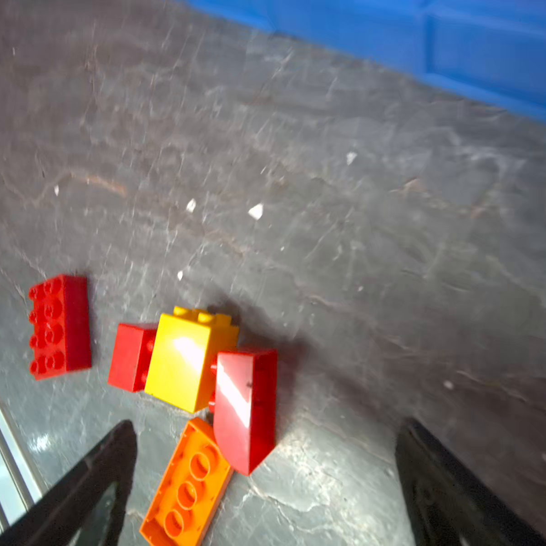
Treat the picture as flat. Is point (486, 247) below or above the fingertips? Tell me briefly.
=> In the picture, point (486, 247) is above the fingertips.
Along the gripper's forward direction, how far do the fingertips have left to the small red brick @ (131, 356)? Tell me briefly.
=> Looks like 6.5 centimetres.
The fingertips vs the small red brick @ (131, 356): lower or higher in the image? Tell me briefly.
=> In the image, the fingertips appear lower than the small red brick @ (131, 356).
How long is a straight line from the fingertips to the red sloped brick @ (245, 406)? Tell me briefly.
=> 4.2 centimetres.
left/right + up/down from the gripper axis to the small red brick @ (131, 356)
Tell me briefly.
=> The gripper should go 6.8 centimetres left and 2.7 centimetres down.
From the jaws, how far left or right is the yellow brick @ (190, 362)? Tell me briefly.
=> 3.3 centimetres left to line up with the yellow brick @ (190, 362).
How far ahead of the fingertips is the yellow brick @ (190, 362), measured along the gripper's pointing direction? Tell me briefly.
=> Still 5.3 centimetres.
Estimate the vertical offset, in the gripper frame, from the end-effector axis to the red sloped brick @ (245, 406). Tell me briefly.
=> Go 2.6 centimetres down.
